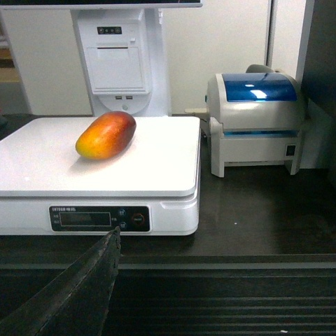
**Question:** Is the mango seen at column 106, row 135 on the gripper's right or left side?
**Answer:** left

